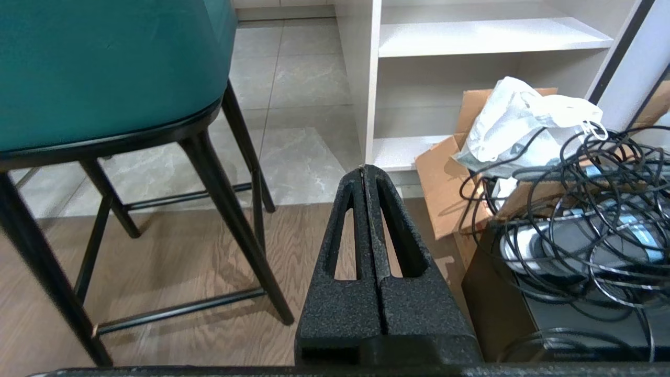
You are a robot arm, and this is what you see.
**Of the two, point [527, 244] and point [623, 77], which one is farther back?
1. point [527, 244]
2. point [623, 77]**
2. point [623, 77]

